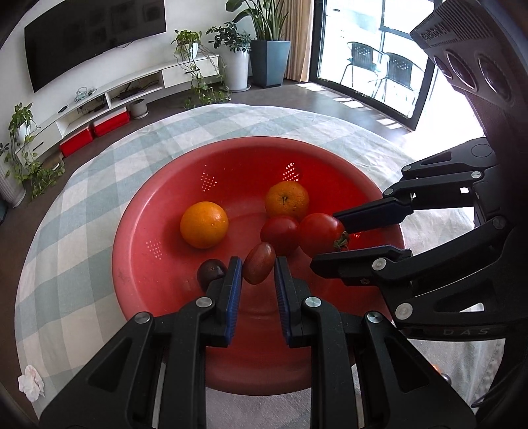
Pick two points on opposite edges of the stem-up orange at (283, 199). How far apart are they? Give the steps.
Physical size ≈ 3.8 cm
Endpoints: (265, 197), (309, 202)
Size in pixels = √((309 − 265)² + (202 − 197)²) = 44 px
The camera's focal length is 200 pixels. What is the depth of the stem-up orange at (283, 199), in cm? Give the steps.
Depth = focal length × physical size ÷ size in pixels = 200 × 3.8 ÷ 44 = 17.3 cm
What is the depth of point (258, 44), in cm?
149.7
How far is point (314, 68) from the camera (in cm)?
202.3
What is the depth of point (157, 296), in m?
0.11
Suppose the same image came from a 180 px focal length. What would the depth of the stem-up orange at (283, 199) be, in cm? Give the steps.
Depth = focal length × physical size ÷ size in pixels = 180 × 3.8 ÷ 44 = 15.5 cm
